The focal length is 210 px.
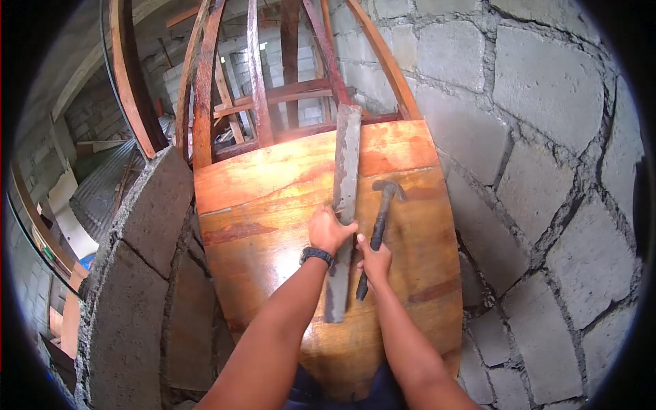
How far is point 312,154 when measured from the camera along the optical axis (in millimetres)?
624

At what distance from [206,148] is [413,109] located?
2.467 feet

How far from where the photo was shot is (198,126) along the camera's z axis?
0.646 m

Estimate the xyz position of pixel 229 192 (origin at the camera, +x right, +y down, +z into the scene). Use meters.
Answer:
(-0.319, -0.057, 0.622)

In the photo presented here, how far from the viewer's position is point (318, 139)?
62.7 centimetres

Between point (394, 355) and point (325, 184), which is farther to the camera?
point (325, 184)

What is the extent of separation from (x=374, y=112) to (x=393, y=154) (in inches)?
22.97

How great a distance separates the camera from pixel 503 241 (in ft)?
1.262

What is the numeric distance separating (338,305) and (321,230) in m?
0.225

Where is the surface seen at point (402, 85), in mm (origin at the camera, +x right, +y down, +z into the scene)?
(269, -455, 640)

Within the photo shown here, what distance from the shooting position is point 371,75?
94.0cm

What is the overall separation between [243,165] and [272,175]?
0.351ft

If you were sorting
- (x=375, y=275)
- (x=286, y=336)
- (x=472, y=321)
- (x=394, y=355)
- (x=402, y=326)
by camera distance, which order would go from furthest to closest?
(x=472, y=321) → (x=375, y=275) → (x=402, y=326) → (x=394, y=355) → (x=286, y=336)

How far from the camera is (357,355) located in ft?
1.944

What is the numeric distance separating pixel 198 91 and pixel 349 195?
0.767 meters

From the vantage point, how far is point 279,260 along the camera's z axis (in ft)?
2.010

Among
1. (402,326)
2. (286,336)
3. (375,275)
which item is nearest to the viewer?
(286,336)

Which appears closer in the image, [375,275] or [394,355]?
[394,355]

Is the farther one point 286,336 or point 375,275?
point 375,275

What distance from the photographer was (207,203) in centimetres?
61.8

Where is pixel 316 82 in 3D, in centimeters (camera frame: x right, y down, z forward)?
(-9.6, -94.8, 136.6)

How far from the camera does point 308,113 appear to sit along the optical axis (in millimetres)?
3309

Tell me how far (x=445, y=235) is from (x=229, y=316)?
0.766 meters
